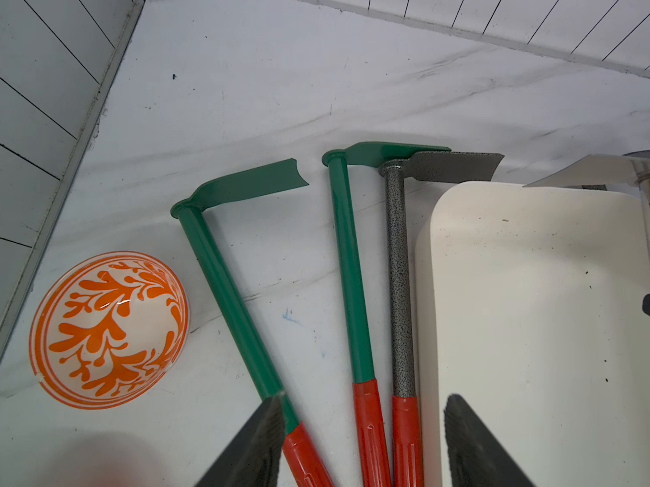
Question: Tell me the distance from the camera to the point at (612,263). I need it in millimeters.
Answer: From where the picture was taken, the point at (612,263) is about 315 millimetres away.

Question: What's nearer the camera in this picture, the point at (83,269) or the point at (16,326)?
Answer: Comparing how far the point at (83,269) and the point at (16,326) are from the camera, the nearer is the point at (83,269).

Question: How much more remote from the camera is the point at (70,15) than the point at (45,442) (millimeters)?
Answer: The depth gap between the point at (45,442) and the farther point at (70,15) is 88 millimetres.

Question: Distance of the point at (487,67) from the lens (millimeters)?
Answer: The point at (487,67) lies at roughly 402 millimetres from the camera.

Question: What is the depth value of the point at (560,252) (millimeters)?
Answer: The point at (560,252) is at a depth of 330 millimetres.

